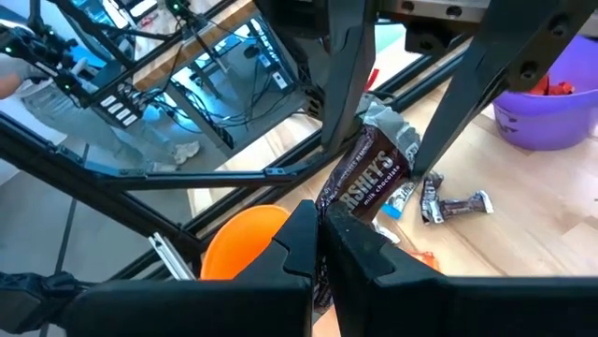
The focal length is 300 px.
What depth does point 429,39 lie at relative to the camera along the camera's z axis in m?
0.154

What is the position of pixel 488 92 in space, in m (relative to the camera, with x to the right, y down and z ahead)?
(0.076, -0.029, 0.120)

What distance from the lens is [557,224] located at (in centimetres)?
35.2

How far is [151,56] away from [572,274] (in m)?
1.613

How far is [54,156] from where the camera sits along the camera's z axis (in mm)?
368

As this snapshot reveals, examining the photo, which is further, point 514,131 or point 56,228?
point 56,228

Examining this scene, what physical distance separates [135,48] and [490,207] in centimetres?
174.0

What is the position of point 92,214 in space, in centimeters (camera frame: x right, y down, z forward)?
(-169.5, 39.9, 249.2)

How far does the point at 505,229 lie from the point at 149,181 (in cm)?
47.7

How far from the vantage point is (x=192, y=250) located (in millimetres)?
543

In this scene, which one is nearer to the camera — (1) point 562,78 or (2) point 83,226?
(1) point 562,78

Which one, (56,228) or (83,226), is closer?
(83,226)

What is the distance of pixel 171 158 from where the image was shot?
2.226 metres

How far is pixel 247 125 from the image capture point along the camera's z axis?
1939 mm

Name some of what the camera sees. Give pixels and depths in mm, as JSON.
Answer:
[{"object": "purple cup", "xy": [546, 110], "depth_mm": 340}]

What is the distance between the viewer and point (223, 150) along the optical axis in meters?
1.768

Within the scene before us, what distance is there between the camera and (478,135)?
0.462m

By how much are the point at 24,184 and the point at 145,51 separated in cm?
345.1
